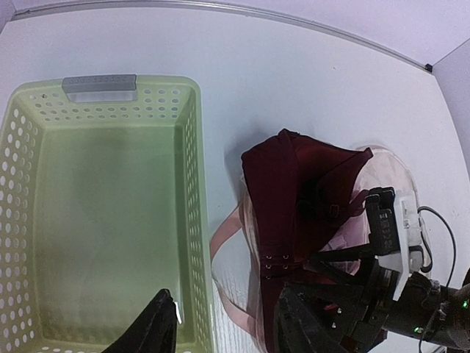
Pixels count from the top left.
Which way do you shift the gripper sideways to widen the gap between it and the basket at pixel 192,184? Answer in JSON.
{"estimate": "right"}
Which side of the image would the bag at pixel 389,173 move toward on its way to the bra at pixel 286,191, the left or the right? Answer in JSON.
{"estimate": "left"}
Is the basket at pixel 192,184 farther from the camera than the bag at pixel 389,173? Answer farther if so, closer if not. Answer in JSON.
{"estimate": "closer"}
